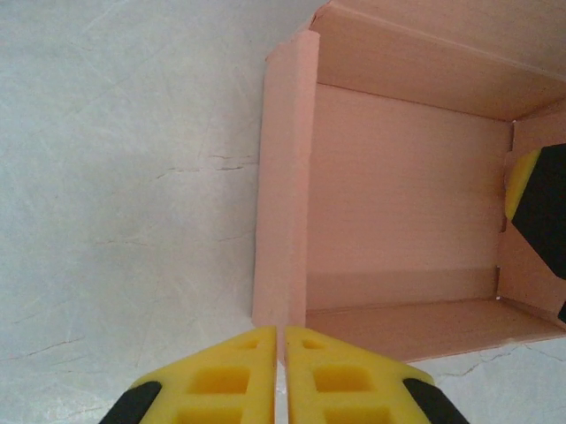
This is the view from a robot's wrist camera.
How much distance separates the camera from point (182, 43) (cm)? A rough figure will do. Number only.

12

I need to know if point (128, 224) is closer than 20 centimeters to the camera. Answer yes or no.

Yes

What's the camera's distance to point (19, 376) (cm)? A rough figure will do. Number only.

11

Say how far point (182, 43) is from point (128, 224). Report lengths in cm. A rough figure will do. Number only.

7

camera to point (156, 343) distance pls
Report lengths in cm. A rough figure will do. Number only.

13

Let me know whether point (93, 291) is farther from the camera than 8 centimeters. Answer yes or no.

Yes

How far is point (227, 50) from where the picture was taken (cm)? A rough figure will do. Number only.

13

